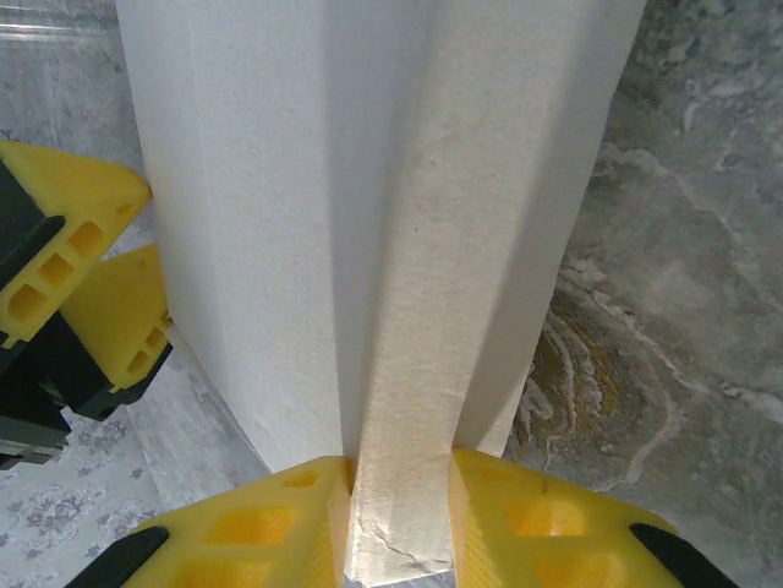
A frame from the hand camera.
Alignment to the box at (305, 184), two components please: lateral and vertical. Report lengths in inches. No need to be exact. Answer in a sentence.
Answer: The horizontal and vertical correction to target the box at (305, 184) is 1 inch to the left and 2 inches up.
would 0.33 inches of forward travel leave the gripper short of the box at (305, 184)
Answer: yes
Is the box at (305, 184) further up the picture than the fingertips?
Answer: Yes.
